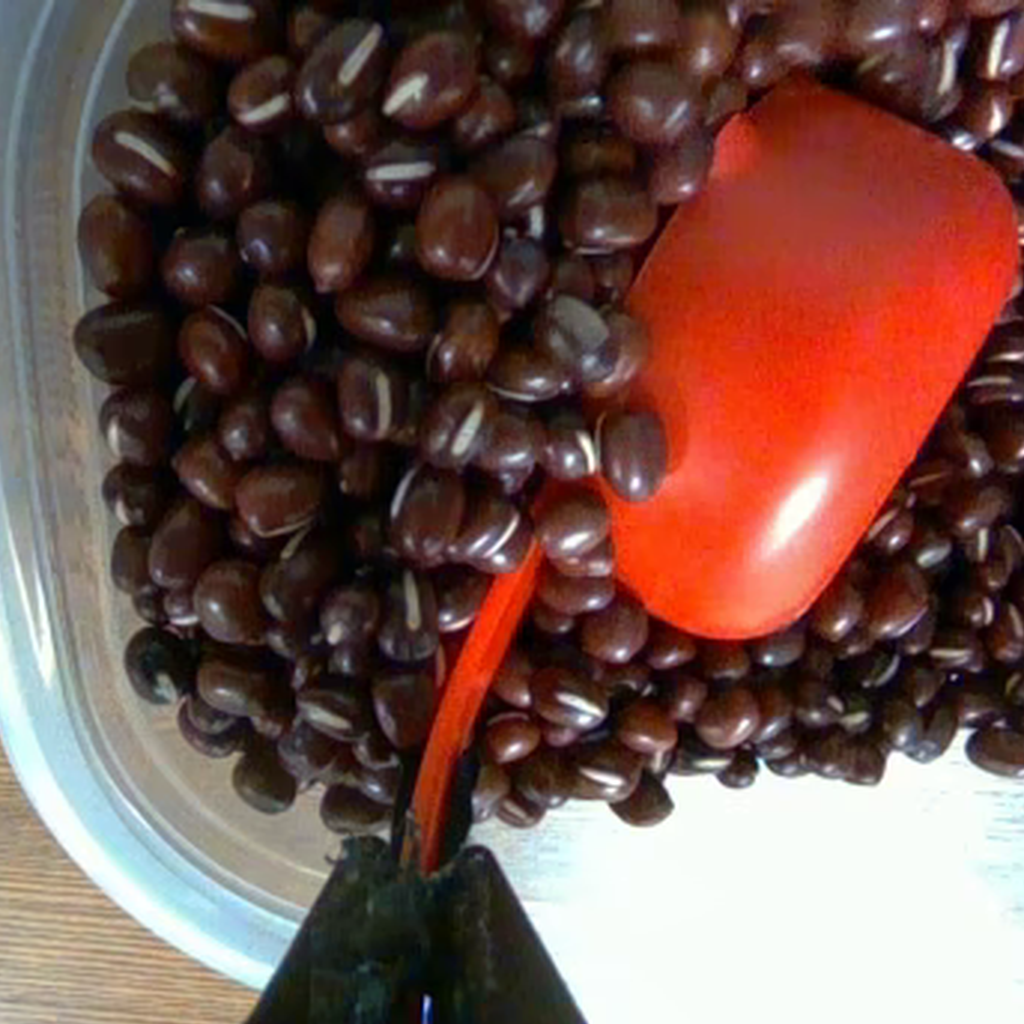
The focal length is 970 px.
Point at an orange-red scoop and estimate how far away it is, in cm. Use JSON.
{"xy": [816, 356], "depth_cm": 9.5}
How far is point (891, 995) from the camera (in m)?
0.194
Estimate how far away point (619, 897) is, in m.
0.186
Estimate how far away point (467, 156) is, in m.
0.089
